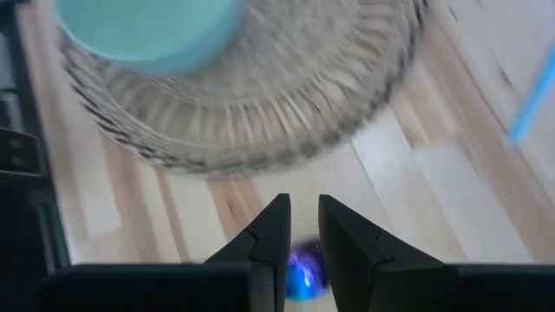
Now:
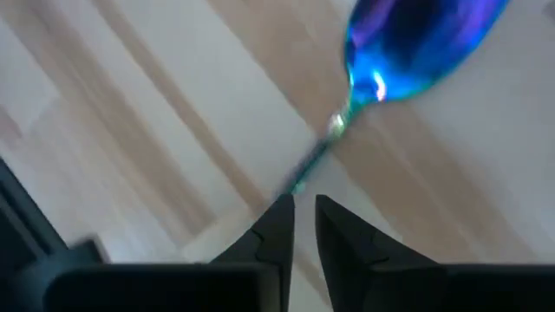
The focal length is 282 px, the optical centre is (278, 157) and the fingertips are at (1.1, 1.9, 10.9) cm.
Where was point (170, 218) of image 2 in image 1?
out of view
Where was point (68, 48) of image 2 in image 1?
[136, 203]
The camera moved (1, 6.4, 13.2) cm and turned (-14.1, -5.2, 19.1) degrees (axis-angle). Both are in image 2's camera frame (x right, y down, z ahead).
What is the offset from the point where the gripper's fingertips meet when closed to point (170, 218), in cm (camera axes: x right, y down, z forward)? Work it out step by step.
In image 1: out of view, so can't triangulate
Depth by eye ~ 12.9 cm
Right of the camera = (x - centre x) * depth / focal length = (170 - 278) * 12.9 / 282 = -4.9 cm
Down from the camera = (y - centre y) * depth / focal length = (218 - 157) * 12.9 / 282 = 2.8 cm
From the fingertips = (right, down, depth) - fingertips = (-4.9, 2.8, 12.9) - (1.1, 1.9, 10.9) = (-6.0, 0.9, 2.0) cm
If I closed now, would that point be between the fingertips? no
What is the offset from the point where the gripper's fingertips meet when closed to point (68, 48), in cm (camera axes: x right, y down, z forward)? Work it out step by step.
In image 1: (136, 203)
Lens distortion: small
With the camera's turn undone = (136, 203) rotated by (14.1, 5.2, -19.1) degrees = (180, 171)
Shift in y = 171 - 48 = 123 px
Pixels from centre = 171 - 157 = 14 px
Depth = (focal length * move down - pixels from centre * move ahead) / shift = (282 * 6.4 - 14 * 13.2) / 123 = (1804.8 - 184.8) / 123 = 1620 / 123 = 13.2 cm
Right of the camera ~ -10.0 cm
Down from the camera ~ -5.2 cm
From the fingertips = (right, down, depth) - fingertips = (-10.0, -5.2, 13.2) - (1.1, 1.9, 10.9) = (-11.1, -7.1, 2.3) cm
If I closed now, would that point be between the fingertips? no
